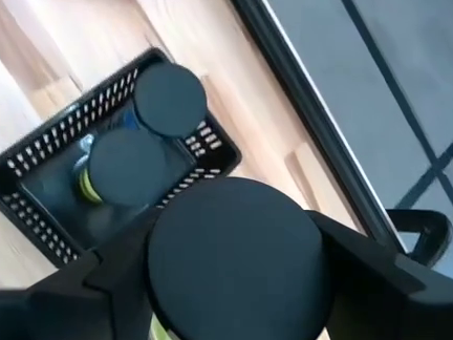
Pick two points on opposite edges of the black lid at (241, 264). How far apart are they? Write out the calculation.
Actual size: about 4.2 cm
Edge pixels: (147, 264), (326, 264)
Size in pixels = 326 - 147 = 179 px
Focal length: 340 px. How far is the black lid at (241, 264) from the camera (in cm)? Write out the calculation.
Depth = focal length * actual size / size in pixels = 340 * 4.2 / 179 = 8.0 cm
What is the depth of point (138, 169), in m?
0.193
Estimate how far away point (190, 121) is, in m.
0.209
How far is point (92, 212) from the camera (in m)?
0.275
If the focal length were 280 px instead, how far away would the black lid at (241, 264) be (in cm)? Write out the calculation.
Depth = focal length * actual size / size in pixels = 280 * 4.2 / 179 = 6.6 cm
